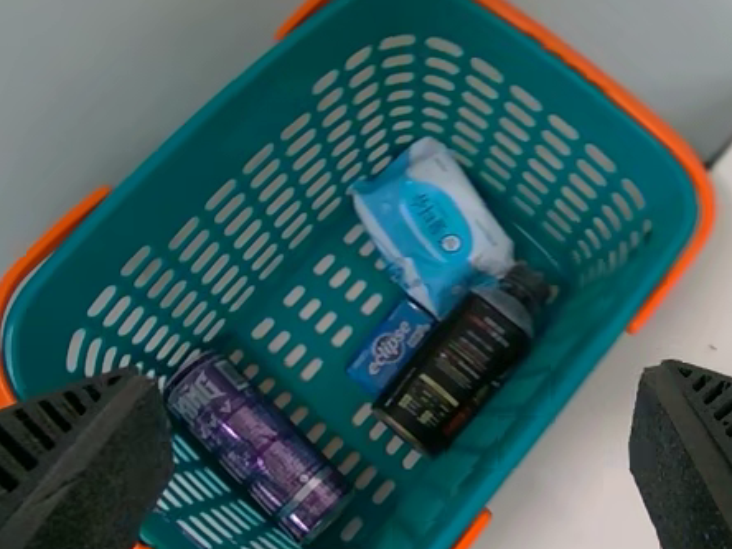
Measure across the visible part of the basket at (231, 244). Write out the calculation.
Actual size: about 25.9 cm
Edge pixels: (158, 150), (525, 452)
Size in pixels = sqrt((525 - 158)^2 + (452 - 150)^2) = 475 px
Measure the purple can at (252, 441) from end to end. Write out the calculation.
Actual size: about 15.4 cm
Edge pixels: (180, 369), (331, 520)
Size in pixels = sqrt((331 - 180)^2 + (520 - 369)^2) = 214 px
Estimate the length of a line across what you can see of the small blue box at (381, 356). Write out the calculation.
Actual size: about 7.5 cm
Edge pixels: (361, 384), (417, 309)
Size in pixels = sqrt((417 - 361)^2 + (384 - 309)^2) = 94 px
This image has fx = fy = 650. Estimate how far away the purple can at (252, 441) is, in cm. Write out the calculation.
Distance from the camera = focal length * actual size / size in pixels = 650 * 15.4 / 214 = 46.8 cm
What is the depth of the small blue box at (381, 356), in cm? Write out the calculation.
Distance from the camera = focal length * actual size / size in pixels = 650 * 7.5 / 94 = 51.9 cm
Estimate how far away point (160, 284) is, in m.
0.415
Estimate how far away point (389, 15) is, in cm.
42.6
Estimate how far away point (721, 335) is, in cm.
41.8
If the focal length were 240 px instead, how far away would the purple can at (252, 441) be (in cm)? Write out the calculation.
Distance from the camera = focal length * actual size / size in pixels = 240 * 15.4 / 214 = 17.3 cm
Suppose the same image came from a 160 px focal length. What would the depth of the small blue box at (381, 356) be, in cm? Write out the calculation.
Distance from the camera = focal length * actual size / size in pixels = 160 * 7.5 / 94 = 12.8 cm
